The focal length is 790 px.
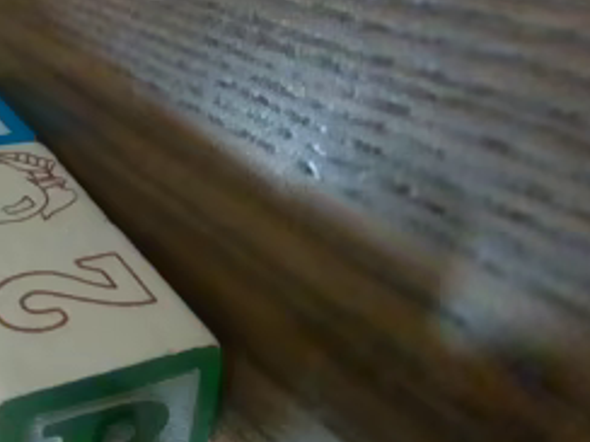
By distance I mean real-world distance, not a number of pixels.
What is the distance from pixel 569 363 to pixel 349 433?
2.9 cm

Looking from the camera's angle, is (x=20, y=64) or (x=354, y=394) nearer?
(x=354, y=394)

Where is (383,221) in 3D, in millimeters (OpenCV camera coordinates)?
(8, 0, 79)

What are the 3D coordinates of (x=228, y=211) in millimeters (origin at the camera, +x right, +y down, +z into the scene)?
(-8, -1, 98)

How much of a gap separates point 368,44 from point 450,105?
10mm

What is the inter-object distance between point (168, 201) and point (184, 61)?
0.068ft

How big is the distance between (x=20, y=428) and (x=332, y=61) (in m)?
0.053

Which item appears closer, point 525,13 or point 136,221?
point 525,13

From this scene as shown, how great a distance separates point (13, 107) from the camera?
0.148m

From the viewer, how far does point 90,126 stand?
122mm

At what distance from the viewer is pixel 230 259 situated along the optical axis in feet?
0.326

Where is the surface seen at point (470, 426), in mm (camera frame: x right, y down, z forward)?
(15, 18, 76)

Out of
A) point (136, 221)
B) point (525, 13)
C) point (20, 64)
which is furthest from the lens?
point (20, 64)

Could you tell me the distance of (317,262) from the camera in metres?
0.087

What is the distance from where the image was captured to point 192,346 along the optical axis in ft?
0.321

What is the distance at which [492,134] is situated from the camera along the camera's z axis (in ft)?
0.222

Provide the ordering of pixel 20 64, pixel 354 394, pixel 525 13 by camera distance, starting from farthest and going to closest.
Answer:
pixel 20 64
pixel 354 394
pixel 525 13

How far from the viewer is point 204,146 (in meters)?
0.099

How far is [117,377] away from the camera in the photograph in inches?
3.63

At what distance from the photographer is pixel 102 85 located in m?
0.117

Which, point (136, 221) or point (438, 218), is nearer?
point (438, 218)

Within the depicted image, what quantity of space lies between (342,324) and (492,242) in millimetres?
22
